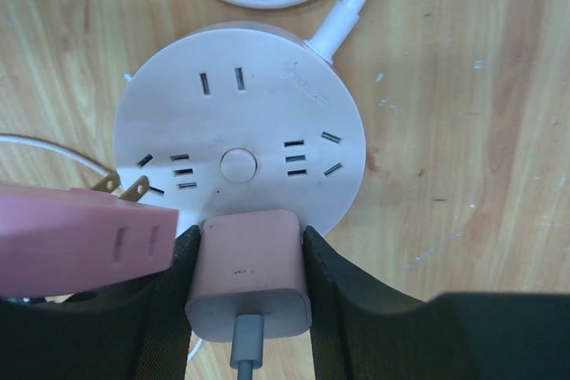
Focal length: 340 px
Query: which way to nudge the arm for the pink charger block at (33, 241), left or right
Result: Left
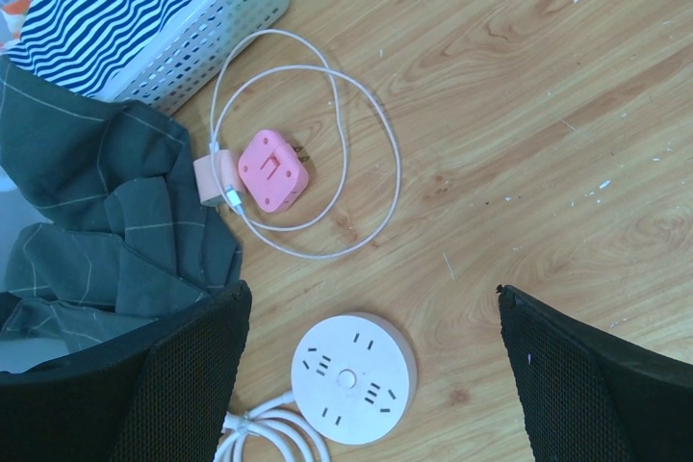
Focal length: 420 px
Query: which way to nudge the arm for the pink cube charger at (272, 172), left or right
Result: Left
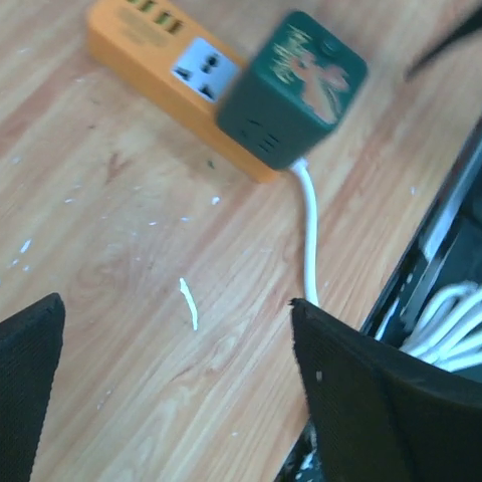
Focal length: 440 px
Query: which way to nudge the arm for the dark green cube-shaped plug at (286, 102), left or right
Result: Right
